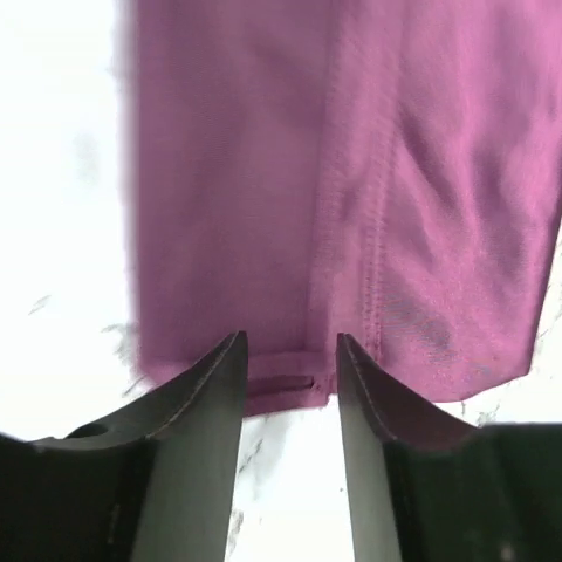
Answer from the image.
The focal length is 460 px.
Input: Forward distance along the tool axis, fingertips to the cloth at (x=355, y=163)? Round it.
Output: 6 cm.
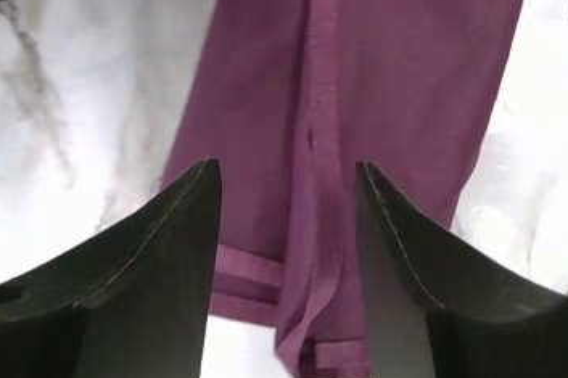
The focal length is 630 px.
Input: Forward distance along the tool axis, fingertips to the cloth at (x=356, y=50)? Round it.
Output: 6 cm.
